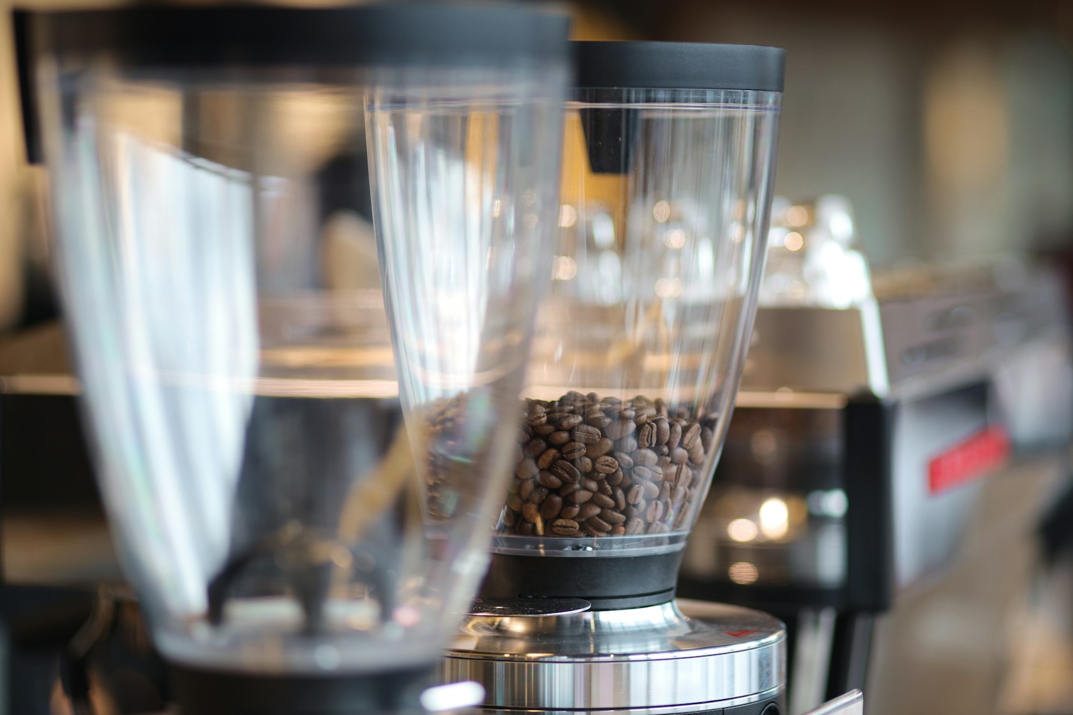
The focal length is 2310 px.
What is the longest dimension of the stainless steel grinder base @ (622, 657) in cm?
about 15.2 cm
What's the straight distance from the black rubber rim @ (306, 32) over to the pile of coffee beans @ (606, 467) in cm?
about 31.0 cm
Please work out how wide the coffee grinder @ (283, 359) is. [cm]
about 17.0 cm
What is the longest dimension of the black rubber rim @ (306, 32) in cm?
about 19.0 cm
I'd like the distance from the camera to the black rubber rim @ (306, 32). [cm]
about 81.3 cm
